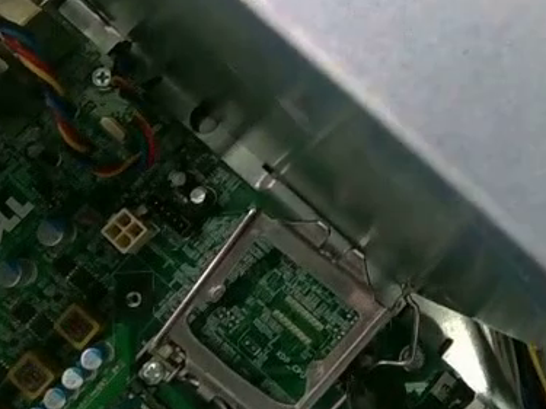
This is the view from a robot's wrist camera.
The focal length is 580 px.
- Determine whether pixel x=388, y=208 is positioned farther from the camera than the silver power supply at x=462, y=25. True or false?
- True.
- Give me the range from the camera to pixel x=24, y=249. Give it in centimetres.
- About 19.0 cm.
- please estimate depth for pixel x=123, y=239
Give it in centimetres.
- About 17.9 cm.
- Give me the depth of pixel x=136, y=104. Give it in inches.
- About 7.5 in.
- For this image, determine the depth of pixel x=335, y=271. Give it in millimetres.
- About 181 mm.
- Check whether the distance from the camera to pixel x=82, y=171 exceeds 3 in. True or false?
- True.
